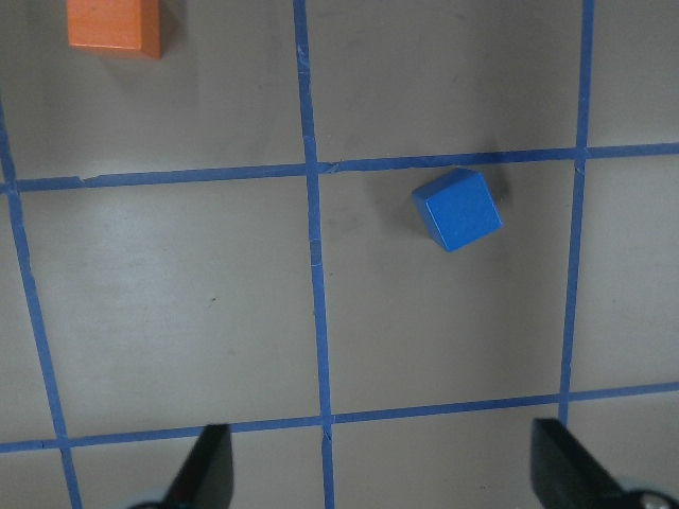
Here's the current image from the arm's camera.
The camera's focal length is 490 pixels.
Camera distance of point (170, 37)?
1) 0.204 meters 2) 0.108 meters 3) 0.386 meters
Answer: 3)
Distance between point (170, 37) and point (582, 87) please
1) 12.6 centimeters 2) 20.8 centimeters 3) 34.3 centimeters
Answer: 3)
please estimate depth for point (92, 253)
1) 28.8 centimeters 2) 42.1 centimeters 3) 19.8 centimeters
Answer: 2)
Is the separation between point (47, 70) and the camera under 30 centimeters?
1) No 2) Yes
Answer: 1)
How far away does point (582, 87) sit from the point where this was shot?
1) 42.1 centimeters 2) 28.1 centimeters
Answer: 1)
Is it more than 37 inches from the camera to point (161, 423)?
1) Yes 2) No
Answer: 2)
